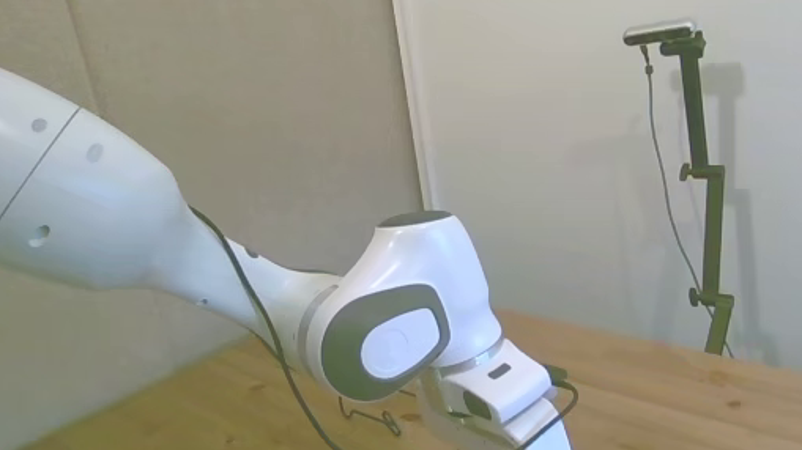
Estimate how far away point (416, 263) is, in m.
0.51
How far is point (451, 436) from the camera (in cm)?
62.6
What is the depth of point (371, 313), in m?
0.47
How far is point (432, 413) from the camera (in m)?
0.64
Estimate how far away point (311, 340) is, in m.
0.48
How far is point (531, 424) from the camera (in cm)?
50.9
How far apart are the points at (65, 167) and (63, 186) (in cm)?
1.1
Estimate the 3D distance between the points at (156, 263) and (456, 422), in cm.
31.8
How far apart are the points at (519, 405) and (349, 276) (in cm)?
17.5
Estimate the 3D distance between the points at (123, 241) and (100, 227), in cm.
1.8
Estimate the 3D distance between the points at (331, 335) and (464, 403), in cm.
14.0
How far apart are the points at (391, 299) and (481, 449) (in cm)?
19.7
